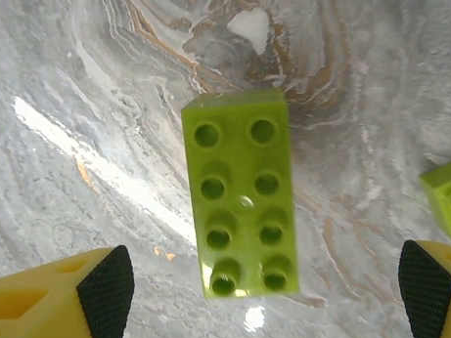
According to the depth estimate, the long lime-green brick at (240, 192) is 116 mm from the camera.
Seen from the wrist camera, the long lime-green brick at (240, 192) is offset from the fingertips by 7 mm to the left.
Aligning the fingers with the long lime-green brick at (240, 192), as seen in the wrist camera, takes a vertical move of 2 mm up.
